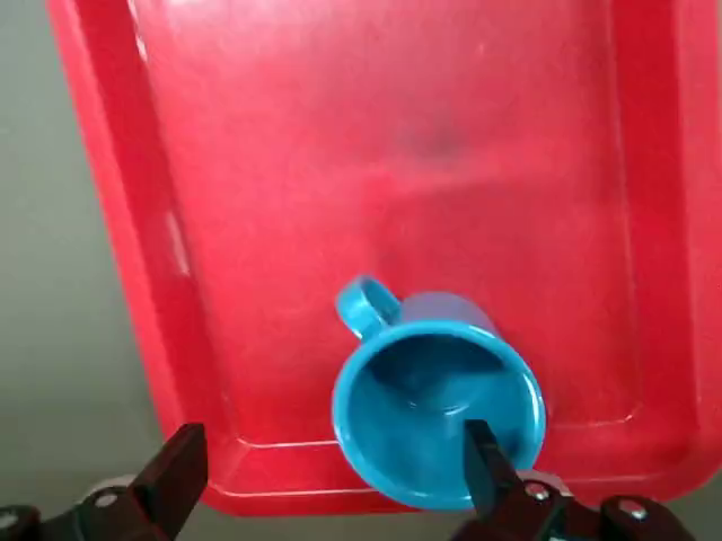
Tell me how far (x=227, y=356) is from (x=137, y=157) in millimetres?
114

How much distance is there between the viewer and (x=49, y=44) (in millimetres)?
230

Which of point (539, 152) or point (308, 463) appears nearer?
point (539, 152)

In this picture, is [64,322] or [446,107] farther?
[64,322]

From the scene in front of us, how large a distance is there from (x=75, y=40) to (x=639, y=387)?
0.307 metres

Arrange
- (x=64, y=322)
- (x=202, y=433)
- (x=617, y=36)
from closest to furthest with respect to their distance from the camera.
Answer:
(x=202, y=433) < (x=617, y=36) < (x=64, y=322)

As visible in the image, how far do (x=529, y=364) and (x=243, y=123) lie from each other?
18.7 centimetres

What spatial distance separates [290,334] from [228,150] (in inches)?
3.97

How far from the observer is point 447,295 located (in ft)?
0.703

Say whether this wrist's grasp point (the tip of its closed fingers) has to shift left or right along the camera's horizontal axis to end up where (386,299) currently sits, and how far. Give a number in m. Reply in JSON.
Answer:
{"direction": "right", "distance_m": 0.019}

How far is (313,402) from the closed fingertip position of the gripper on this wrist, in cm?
8.9

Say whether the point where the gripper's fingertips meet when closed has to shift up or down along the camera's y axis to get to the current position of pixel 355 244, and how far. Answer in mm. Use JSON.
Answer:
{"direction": "up", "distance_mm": 69}

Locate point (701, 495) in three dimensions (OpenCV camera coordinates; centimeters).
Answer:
(17.0, 11.2, 21.8)

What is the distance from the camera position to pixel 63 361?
26.7 centimetres

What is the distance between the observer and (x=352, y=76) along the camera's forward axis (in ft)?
0.673

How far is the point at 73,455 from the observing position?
28.0 cm

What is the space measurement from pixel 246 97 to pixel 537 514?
20.8 cm

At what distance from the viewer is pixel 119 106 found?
0.209 metres

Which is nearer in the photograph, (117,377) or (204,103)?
(204,103)

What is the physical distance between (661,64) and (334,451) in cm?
23.0

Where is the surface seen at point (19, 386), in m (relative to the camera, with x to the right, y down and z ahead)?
(-0.219, 0.073, 0.277)

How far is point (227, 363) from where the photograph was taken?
9.65 inches

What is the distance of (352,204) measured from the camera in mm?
217

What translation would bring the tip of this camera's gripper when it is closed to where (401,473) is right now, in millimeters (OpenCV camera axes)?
(24, 25, 16)

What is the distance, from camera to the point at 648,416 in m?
0.201

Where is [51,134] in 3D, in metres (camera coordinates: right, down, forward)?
(-0.172, -0.076, 0.239)

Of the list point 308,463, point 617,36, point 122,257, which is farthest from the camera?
point 308,463
